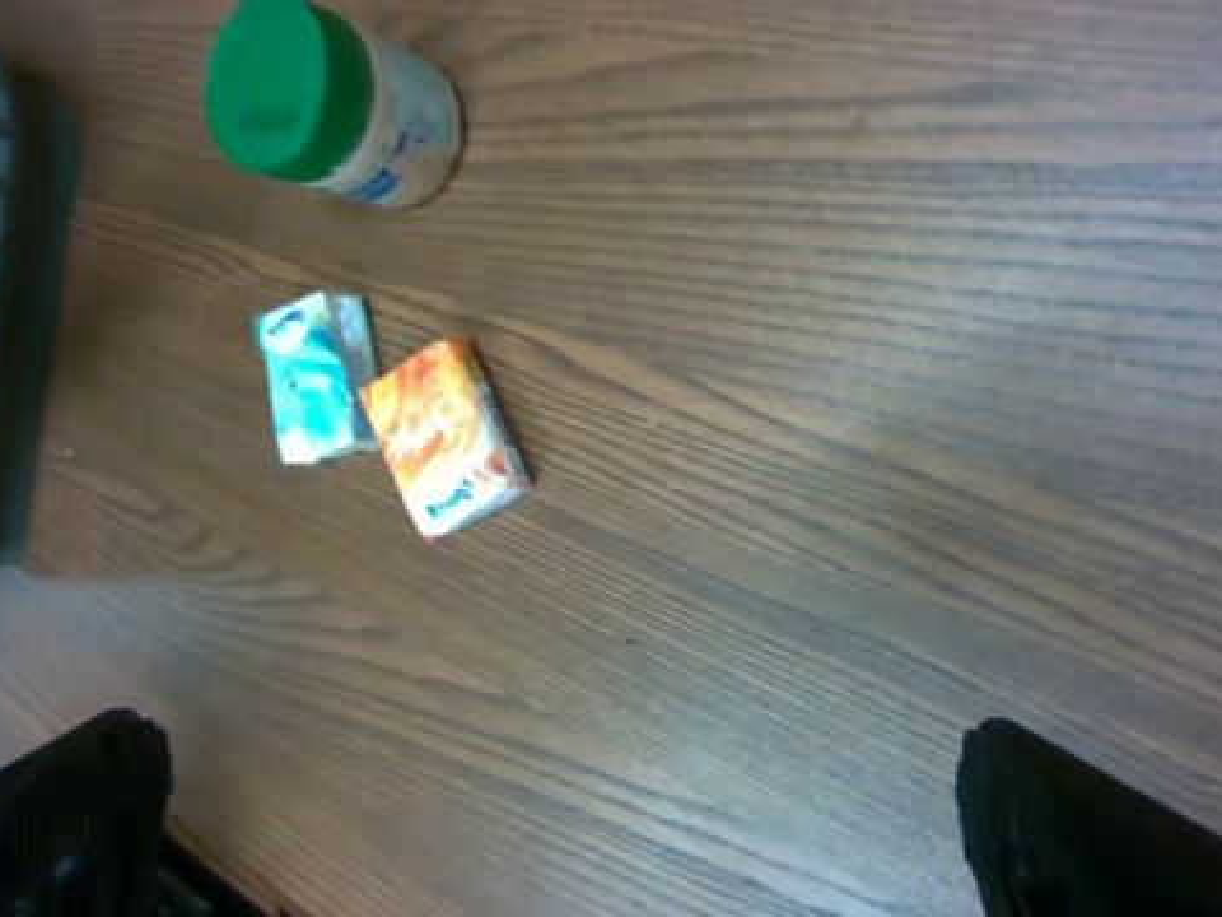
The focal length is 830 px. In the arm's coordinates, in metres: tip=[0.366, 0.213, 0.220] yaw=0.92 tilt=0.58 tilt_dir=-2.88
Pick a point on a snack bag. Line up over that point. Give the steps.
Snack bag: at (428, 403)
Spot straight below the gripper: (871, 507)
Error right in the image ≈ -0.176 m
Error up in the image ≈ 0.035 m
Image right, in the arm's axes = (cos(yaw), sin(yaw)) = (cos(0.92), sin(0.92)) = (0.606, 0.796)
Image up, in the arm's axes = (-sin(yaw), cos(yaw)) = (-0.796, 0.606)
Move = error right · image right + error up · image up = -0.176 · (0.606, 0.796) + 0.035 · (-0.796, 0.606) = (-0.135, -0.119) m
New position = tip + move = (0.366, 0.213) + (-0.135, -0.119) = (0.231, 0.094) m
Distance to move = √((-0.135)² + (-0.119)²) = 0.180 m
Lined up before the move (within 0.02 m)? 0.180 ≥ 0.02, so no
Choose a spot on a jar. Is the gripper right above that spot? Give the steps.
Jar: at (334, 113)
Spot straight below the gripper: (871, 507)
Error right in the image ≈ -0.179 m
Error up in the image ≈ 0.141 m
Image right, in the arm's axes = (cos(yaw), sin(yaw)) = (cos(0.92), sin(0.92)) = (0.606, 0.796)
Image up, in the arm's axes = (-sin(yaw), cos(yaw)) = (-0.796, 0.606)
Move = error right · image right + error up · image up = -0.179 · (0.606, 0.796) + 0.141 · (-0.796, 0.606) = (-0.221, -0.057) m
New position = tip + move = (0.366, 0.213) + (-0.221, -0.057) = (0.145, 0.156) m
Distance to move = √((-0.221)² + (-0.057)²) = 0.228 m
Lined up (within 0.02 m)? 0.228 ≥ 0.02, so no
